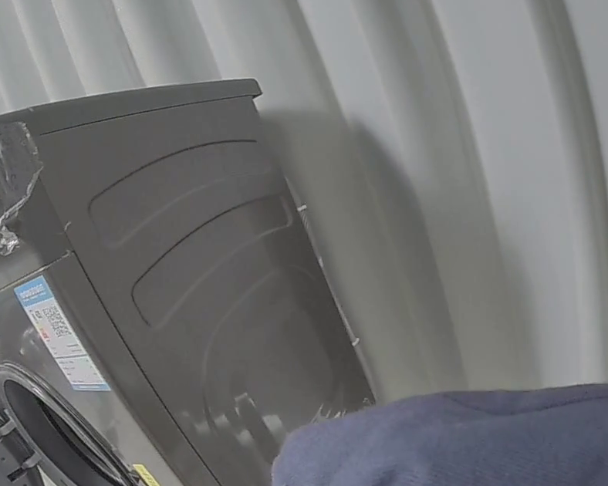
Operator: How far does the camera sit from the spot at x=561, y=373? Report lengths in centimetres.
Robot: Its depth is about 69.1 cm.
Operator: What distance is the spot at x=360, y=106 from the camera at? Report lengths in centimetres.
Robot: Close to 68.0 cm.
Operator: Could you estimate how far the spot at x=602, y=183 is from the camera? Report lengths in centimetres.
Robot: 57.2 cm.
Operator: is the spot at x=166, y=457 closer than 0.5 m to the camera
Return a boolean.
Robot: True
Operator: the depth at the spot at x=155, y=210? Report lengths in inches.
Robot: About 15.3 in from the camera.
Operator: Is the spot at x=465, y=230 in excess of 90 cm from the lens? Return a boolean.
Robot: False
